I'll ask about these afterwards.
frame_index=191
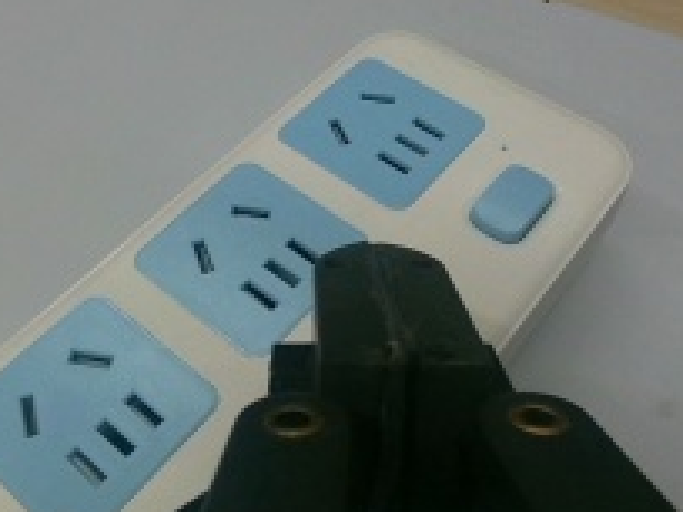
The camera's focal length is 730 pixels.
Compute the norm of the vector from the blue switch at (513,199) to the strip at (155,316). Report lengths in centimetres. 7.4 centimetres
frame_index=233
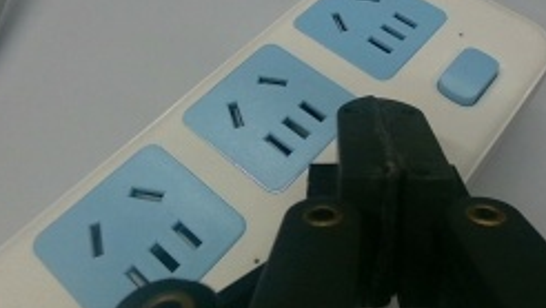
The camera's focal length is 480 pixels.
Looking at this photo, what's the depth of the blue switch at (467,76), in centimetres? 12.2 centimetres
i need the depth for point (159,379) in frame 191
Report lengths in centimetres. 12.5 centimetres
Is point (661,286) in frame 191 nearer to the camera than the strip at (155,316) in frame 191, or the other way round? the strip at (155,316) in frame 191
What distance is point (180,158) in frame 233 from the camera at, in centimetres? 12.0 centimetres
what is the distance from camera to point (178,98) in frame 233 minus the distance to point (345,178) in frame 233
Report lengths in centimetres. 8.9 centimetres
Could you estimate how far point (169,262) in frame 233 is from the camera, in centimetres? 10.8 centimetres
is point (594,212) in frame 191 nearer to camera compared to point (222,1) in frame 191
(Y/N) Y
